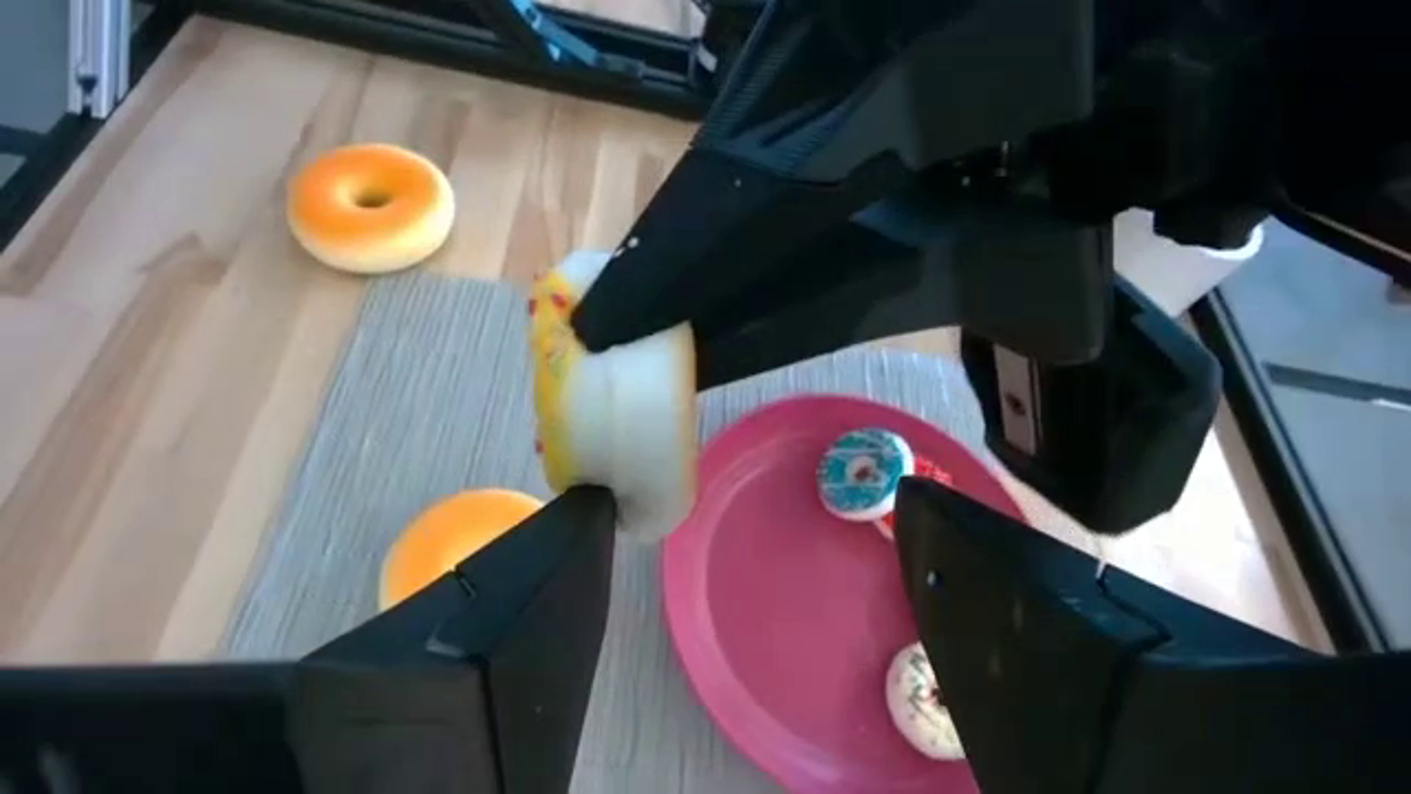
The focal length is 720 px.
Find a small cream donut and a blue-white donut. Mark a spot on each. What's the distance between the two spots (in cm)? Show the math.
Small cream donut: pixel (369, 208), depth ≈ 37.3 cm
Blue-white donut: pixel (869, 459), depth ≈ 35.4 cm
Gap across the image ≈ 28.7 cm
Depth gap = 37.3 - 35.4 = 1.9 cm
Total distance = √(gap across the image² + depth gap²) = √(28.7² + 1.9²) = 28.8 cm
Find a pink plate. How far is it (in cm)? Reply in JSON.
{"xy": [790, 625], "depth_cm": 32.7}
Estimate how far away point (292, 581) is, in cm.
29.2
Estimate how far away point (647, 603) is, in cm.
32.2
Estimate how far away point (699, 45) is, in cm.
50.7
